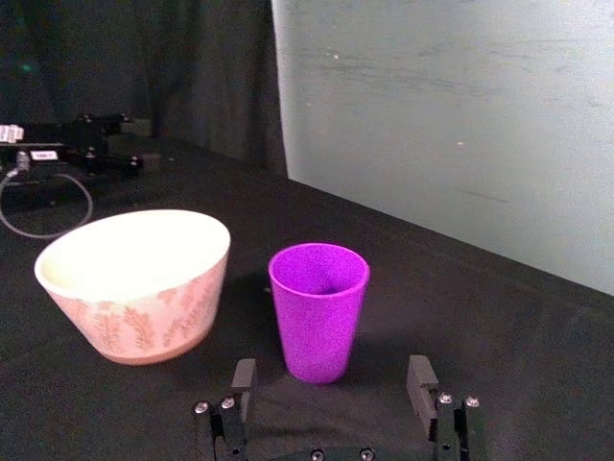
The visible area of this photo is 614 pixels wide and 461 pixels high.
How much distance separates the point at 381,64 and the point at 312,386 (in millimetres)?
691

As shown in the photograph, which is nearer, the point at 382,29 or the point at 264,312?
the point at 264,312

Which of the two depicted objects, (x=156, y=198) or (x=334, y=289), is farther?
(x=156, y=198)

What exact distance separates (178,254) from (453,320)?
0.253 m

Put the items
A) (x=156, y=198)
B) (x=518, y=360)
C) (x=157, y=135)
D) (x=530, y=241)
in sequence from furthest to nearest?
(x=157, y=135), (x=530, y=241), (x=156, y=198), (x=518, y=360)

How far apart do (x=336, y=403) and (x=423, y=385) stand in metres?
0.130

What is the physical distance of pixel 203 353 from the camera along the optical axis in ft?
0.952

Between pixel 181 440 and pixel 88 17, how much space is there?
0.815 meters

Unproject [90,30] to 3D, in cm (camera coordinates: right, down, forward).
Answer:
(-42.5, -39.6, 73.7)

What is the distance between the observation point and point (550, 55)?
56.7 centimetres

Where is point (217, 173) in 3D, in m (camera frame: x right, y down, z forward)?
(-0.157, -0.102, 0.665)

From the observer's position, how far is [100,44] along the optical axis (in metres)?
0.755

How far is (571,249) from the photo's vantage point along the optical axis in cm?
63.1

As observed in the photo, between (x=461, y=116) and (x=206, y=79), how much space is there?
1.942 ft

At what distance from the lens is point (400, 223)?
0.493m

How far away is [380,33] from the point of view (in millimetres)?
748

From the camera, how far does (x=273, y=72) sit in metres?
0.876

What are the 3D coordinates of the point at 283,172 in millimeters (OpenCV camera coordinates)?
(-58, -149, 959)

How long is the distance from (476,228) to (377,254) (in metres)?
0.399

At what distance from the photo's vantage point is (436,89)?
705mm

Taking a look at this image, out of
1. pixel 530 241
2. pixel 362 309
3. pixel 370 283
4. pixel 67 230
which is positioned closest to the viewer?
pixel 362 309

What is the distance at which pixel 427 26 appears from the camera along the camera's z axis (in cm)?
68.1

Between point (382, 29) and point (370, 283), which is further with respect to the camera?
point (382, 29)
